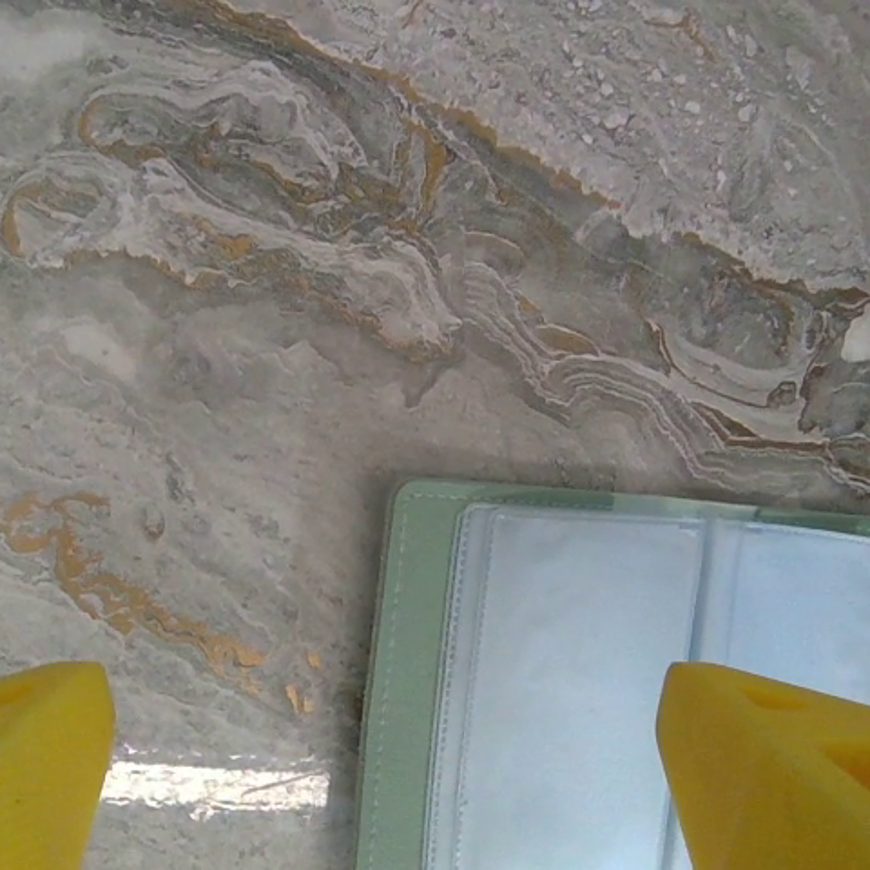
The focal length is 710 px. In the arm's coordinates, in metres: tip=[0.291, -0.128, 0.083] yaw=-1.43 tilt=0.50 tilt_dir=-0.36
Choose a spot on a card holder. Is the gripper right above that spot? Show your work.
Card holder: at (573, 608)
Spot straight below the gripper: (305, 588)
Offset right in the image ≈ 0.066 m
Offset up in the image ≈ -0.008 m
Image right, in the arm's axes = (cos(yaw), sin(yaw)) = (cos(-1.43), sin(-1.43)) = (0.140, -0.990)
Image up, in the arm's axes = (-sin(yaw), cos(yaw)) = (0.990, 0.140)
Move = offset right × image right + offset up × image up = 0.066 × (0.140, -0.990) + (-0.008) × (0.990, 0.140) = (0.001, -0.066) m
New position = tip + move = (0.291, -0.128) + (0.001, -0.066) = (0.292, -0.194) m
Length of the move = √(0.001² + (-0.066)²) = 0.066 m
Lined up (within 0.02 m)? 0.066 ≥ 0.02, so no
